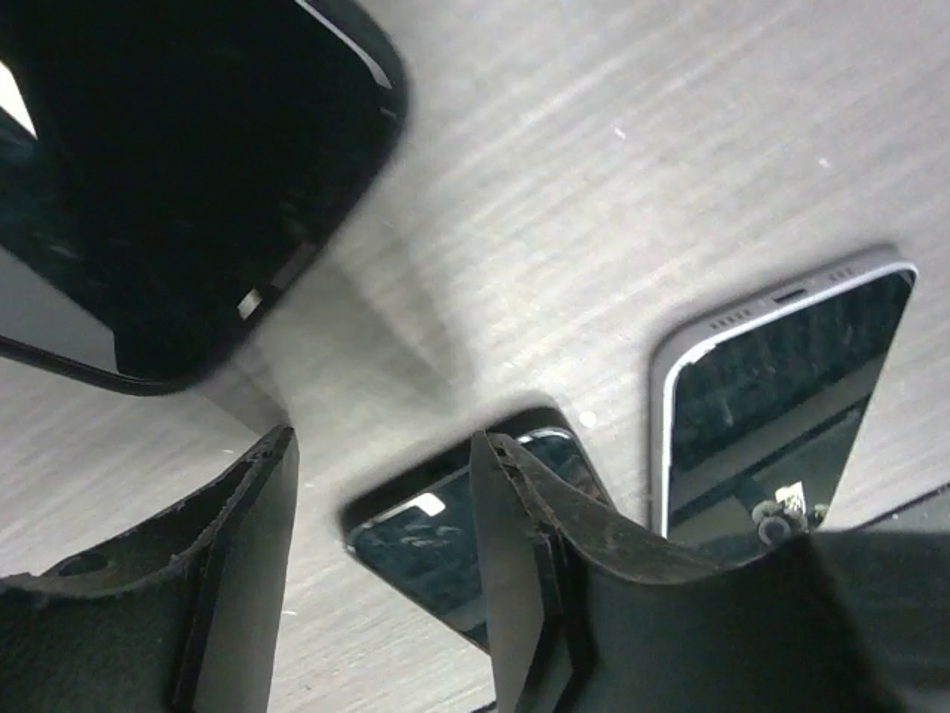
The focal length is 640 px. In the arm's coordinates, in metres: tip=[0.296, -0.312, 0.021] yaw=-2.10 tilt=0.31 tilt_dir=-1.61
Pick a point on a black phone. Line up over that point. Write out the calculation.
Black phone: at (411, 519)
Going straight down, the gripper lands at: (383, 415)
Offset right in the image ~ 0.006 m
Offset up in the image ~ -0.037 m
Image right, in the arm's axes = (cos(yaw), sin(yaw)) = (cos(-2.10), sin(-2.10)) = (-0.505, -0.863)
Image up, in the arm's axes = (-sin(yaw), cos(yaw)) = (0.863, -0.505)
Move = offset right * image right + offset up * image up = 0.006 * (-0.505, -0.863) + (-0.037) * (0.863, -0.505) = (-0.035, 0.014) m
New position = tip + move = (0.296, -0.312) + (-0.035, 0.014) = (0.261, -0.298) m
Distance to move = sqrt((-0.035)**2 + 0.014**2) = 0.038 m
Lined up already (within 0.02 m)? 0.038 >= 0.02, so no
